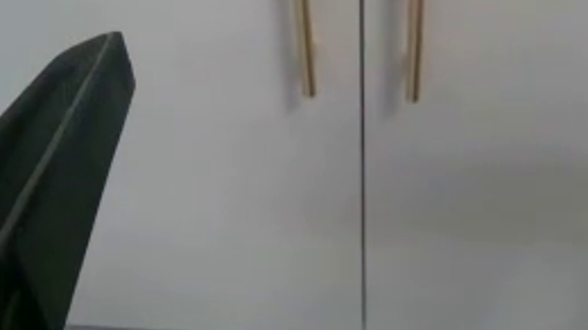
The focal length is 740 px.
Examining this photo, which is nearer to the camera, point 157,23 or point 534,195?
point 157,23

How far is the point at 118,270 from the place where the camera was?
2.514ft

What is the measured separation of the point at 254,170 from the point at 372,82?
0.472 ft

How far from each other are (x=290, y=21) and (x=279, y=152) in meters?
0.140

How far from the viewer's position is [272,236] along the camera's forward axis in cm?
70.7

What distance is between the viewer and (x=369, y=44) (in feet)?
1.693

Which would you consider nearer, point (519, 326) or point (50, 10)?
point (50, 10)

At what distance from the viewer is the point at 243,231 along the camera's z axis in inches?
27.72

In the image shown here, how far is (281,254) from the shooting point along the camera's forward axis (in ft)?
2.383

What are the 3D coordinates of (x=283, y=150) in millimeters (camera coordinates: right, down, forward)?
(-8, -13, 612)

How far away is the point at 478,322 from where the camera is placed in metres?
0.809

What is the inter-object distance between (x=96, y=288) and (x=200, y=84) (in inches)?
12.96

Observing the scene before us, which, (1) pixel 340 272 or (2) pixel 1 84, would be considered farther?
(1) pixel 340 272

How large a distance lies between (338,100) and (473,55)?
0.108m

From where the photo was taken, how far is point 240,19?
50.7 centimetres

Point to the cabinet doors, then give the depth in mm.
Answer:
(202, 123), 594 mm

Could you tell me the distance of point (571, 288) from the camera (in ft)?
2.461

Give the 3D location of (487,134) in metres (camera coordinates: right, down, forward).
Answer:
(0.153, -0.024, 0.583)
